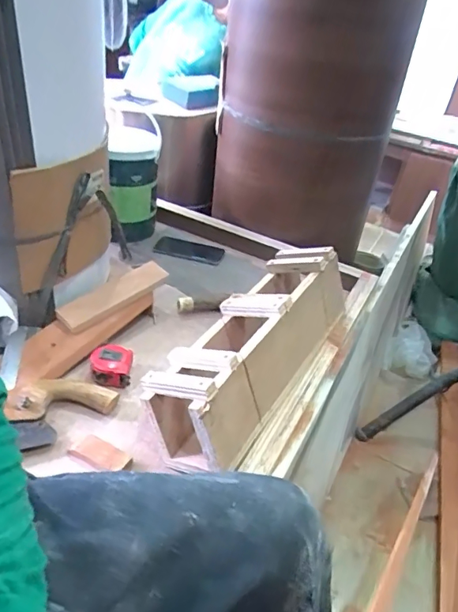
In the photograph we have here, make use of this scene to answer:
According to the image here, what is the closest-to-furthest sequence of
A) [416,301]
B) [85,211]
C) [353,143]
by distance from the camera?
1. [85,211]
2. [353,143]
3. [416,301]

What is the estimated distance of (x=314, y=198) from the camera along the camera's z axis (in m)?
1.219

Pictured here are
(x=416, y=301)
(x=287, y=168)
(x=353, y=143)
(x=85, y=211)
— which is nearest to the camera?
(x=85, y=211)

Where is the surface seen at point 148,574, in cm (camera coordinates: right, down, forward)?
(-6.4, 21.1, 37.9)

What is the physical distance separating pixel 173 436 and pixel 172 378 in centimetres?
10.7

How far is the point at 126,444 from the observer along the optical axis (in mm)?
676

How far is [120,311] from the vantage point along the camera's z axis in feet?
2.724

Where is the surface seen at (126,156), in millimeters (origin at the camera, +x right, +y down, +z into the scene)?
(-208, -302, 979)

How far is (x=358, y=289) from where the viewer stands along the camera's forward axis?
3.300 ft

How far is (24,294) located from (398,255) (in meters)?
0.817

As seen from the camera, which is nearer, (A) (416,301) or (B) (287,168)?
(B) (287,168)

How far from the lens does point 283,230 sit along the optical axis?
1.320m

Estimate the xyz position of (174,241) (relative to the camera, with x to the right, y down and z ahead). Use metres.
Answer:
(-0.125, -0.147, 1.099)

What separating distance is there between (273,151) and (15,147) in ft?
1.795

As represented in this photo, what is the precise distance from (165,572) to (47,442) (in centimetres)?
33.2

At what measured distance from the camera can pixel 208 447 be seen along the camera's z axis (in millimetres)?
578

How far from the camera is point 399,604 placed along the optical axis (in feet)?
2.896

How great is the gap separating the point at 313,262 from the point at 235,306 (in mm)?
168

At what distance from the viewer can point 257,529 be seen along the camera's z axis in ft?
1.339

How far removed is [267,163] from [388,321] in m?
0.564

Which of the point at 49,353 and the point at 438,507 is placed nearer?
the point at 49,353

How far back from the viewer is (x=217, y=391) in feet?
1.866

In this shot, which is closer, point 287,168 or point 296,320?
point 296,320
